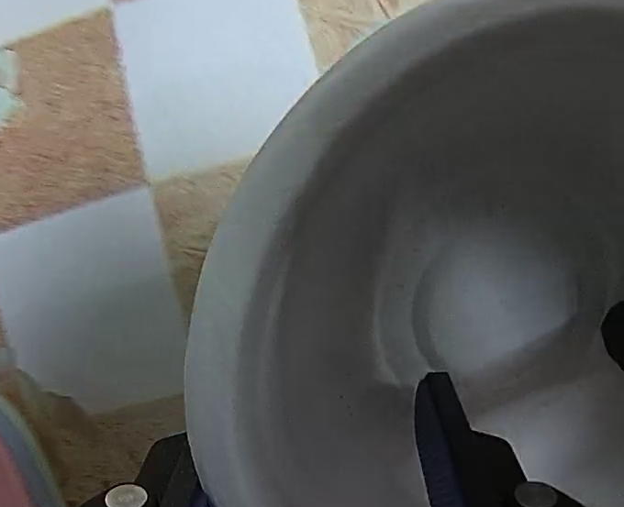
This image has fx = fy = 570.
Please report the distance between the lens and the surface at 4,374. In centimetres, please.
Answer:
16.4 cm.
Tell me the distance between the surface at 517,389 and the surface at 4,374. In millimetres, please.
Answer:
154 mm.
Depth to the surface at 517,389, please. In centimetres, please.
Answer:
12.3 cm.
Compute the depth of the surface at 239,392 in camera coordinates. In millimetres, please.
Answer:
76 mm.
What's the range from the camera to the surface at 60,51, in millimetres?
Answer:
170 mm.
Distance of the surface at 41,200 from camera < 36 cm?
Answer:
Yep.
